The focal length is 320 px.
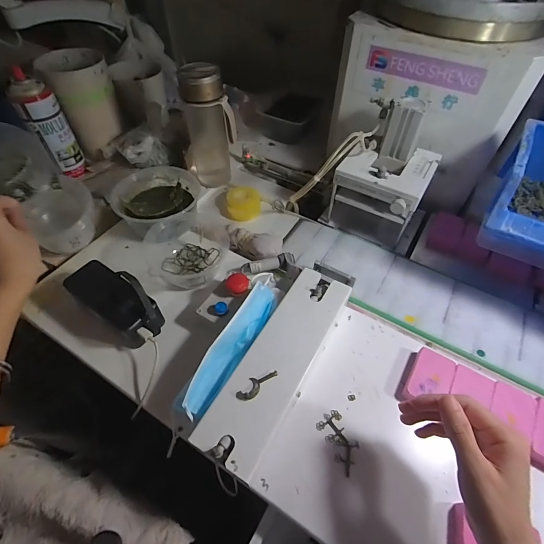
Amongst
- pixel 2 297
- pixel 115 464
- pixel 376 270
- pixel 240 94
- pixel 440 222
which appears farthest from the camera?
pixel 240 94

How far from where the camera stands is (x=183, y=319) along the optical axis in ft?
1.48

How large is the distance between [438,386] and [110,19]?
95.8cm

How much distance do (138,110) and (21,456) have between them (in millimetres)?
638

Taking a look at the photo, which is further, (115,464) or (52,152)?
(115,464)

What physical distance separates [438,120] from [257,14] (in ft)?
2.10

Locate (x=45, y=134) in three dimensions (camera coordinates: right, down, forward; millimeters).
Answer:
(-390, -237, 561)

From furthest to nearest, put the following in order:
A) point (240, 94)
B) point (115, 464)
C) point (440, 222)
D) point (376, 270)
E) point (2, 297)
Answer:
point (240, 94) > point (115, 464) > point (440, 222) > point (376, 270) > point (2, 297)

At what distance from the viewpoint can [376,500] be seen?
32.8cm

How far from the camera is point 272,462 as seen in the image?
0.35 metres

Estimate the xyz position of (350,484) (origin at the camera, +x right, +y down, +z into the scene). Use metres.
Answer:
(0.082, 0.221, 0.335)

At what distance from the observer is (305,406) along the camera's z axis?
0.38 metres

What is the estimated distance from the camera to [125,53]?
0.75 m

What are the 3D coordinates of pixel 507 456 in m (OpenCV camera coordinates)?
(0.174, 0.136, 0.239)

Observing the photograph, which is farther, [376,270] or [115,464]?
[115,464]

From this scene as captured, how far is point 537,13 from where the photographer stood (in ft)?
1.35

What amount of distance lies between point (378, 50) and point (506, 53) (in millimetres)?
166

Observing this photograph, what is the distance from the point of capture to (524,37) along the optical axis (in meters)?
0.44

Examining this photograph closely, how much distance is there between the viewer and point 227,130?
55.0cm

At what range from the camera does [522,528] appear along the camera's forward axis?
22.6 centimetres

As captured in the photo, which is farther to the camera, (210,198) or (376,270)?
(210,198)

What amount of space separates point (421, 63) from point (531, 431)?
1.613ft

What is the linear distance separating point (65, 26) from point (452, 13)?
1.22 m
